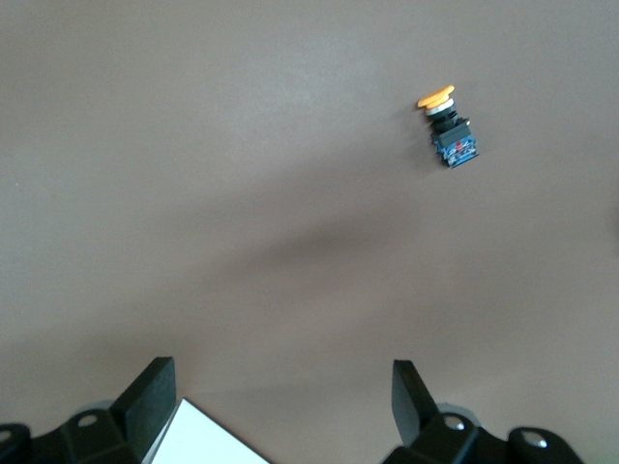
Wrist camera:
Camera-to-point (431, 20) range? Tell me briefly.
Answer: About 388 mm.
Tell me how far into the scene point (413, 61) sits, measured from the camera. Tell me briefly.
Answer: About 399 mm from the camera.
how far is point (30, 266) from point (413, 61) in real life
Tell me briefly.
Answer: Somewhere around 514 mm.
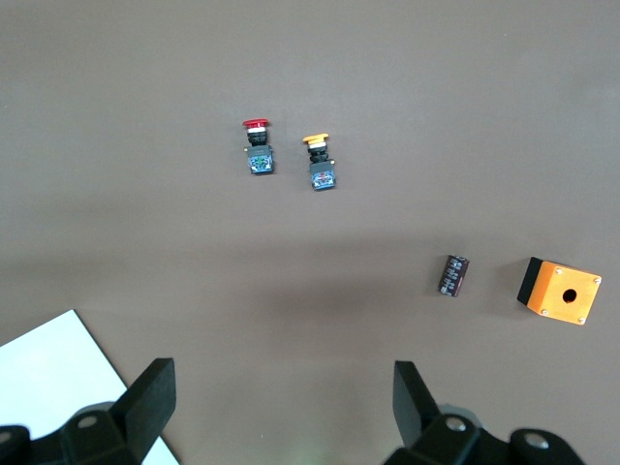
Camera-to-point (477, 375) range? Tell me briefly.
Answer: About 640 mm.
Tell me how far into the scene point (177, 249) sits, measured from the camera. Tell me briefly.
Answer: About 612 mm from the camera.
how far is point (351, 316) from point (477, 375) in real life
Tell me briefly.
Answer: Somewhere around 243 mm.
